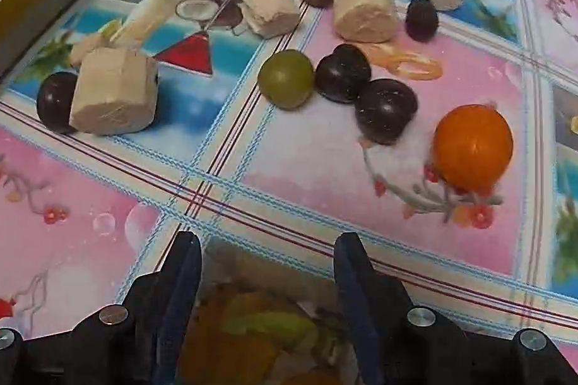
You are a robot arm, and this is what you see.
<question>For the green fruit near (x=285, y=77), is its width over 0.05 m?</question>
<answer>No</answer>
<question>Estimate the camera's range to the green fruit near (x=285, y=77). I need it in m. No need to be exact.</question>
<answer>Around 0.16 m</answer>
